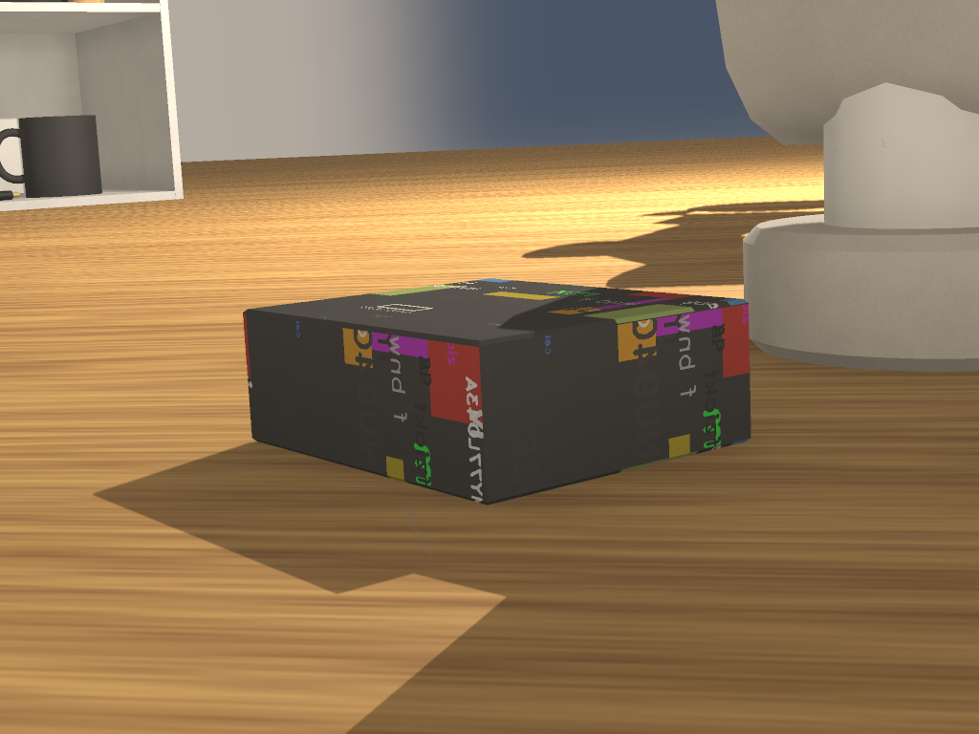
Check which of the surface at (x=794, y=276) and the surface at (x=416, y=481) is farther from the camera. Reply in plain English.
Ranking the surface at (x=794, y=276) and the surface at (x=416, y=481) by depth, the farther comes out as the surface at (x=794, y=276).
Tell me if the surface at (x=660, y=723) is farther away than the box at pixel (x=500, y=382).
no
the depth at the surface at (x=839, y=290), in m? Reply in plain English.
Along the camera's viewing axis, the surface at (x=839, y=290) is 0.379 m out.
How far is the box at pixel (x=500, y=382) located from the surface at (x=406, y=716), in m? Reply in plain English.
The box at pixel (x=500, y=382) and the surface at (x=406, y=716) sit about 0.099 m from each other.
